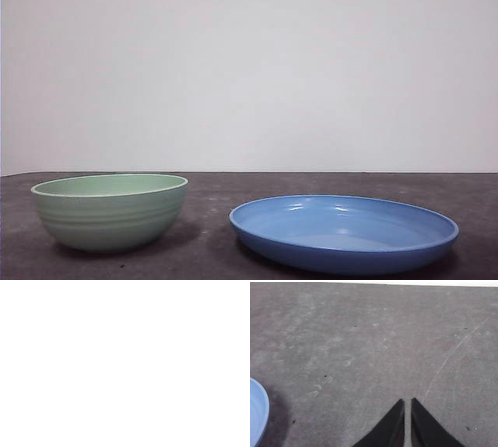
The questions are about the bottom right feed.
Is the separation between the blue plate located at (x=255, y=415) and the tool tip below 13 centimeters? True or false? False
